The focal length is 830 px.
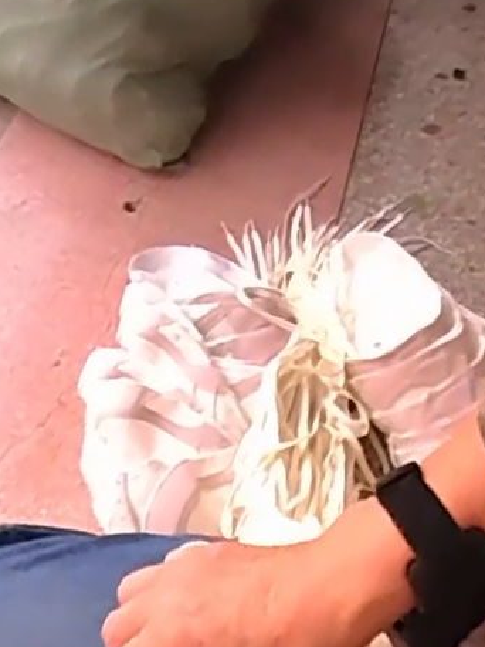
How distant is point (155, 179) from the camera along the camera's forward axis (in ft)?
3.859

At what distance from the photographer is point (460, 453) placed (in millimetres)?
342

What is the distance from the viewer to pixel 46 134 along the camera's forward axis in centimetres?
121.1

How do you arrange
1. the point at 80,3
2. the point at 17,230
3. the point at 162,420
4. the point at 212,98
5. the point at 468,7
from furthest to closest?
the point at 468,7
the point at 212,98
the point at 17,230
the point at 80,3
the point at 162,420

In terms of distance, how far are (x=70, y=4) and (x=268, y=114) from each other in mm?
409

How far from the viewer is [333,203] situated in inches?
46.76

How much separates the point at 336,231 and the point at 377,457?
339 millimetres

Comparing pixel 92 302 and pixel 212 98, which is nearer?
pixel 92 302

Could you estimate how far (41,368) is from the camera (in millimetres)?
1024

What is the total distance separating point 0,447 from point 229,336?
29.2 cm

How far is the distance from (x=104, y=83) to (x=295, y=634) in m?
0.878

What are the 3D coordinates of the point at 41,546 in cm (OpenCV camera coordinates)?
(-10.9, 12.0, 47.5)

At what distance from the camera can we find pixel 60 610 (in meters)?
0.429

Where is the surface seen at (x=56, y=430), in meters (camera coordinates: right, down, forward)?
(-0.214, 0.120, 0.984)

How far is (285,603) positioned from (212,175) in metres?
0.933

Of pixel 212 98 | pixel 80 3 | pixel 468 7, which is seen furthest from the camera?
pixel 468 7

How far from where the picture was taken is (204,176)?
1208 mm

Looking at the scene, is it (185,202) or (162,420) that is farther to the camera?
(185,202)

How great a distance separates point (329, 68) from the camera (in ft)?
4.564

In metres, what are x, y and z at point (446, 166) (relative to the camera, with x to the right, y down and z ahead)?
(0.316, -0.243, 1.249)

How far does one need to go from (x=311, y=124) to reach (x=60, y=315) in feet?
1.737

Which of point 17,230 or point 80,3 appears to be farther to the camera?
point 17,230

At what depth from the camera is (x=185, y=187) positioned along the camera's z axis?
3.888 ft
